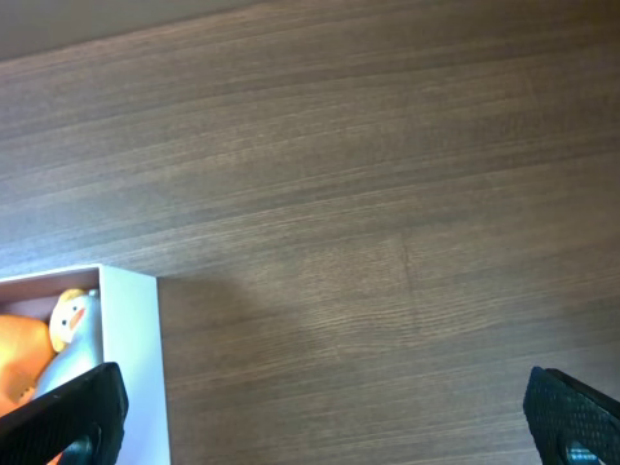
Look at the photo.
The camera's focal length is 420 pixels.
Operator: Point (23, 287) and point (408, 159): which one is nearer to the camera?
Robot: point (23, 287)
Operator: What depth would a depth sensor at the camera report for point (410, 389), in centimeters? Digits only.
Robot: 36.1
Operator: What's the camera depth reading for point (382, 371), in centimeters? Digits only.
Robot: 36.6
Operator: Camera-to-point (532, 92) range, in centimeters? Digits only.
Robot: 41.2
